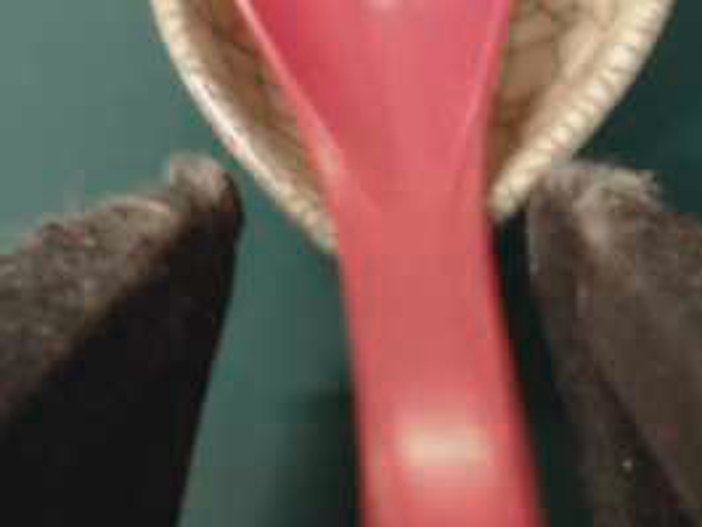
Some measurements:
Point (139,3) sits deeper in the scene than the spoon @ (385,152), by 33 millimetres.
Judging by eye, point (427,14) is 189 millimetres from the camera.
Looking through the camera, point (496,35) is about 187 millimetres away.
From where the picture was taken, point (409,223) is about 179 millimetres away.
